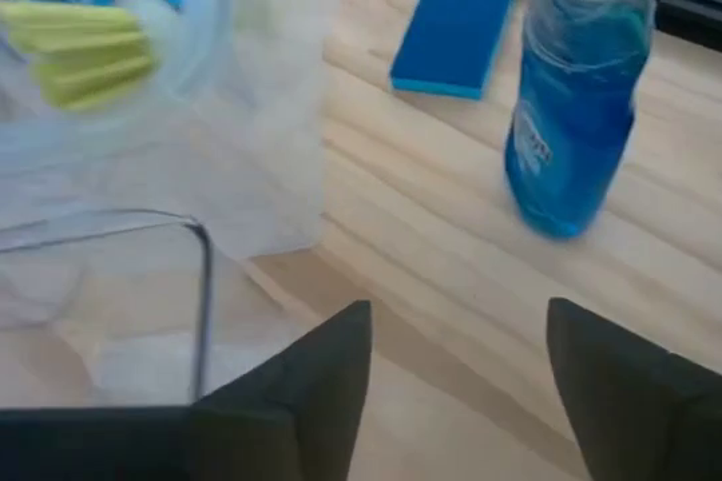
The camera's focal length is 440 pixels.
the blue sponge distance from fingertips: 23.4 centimetres
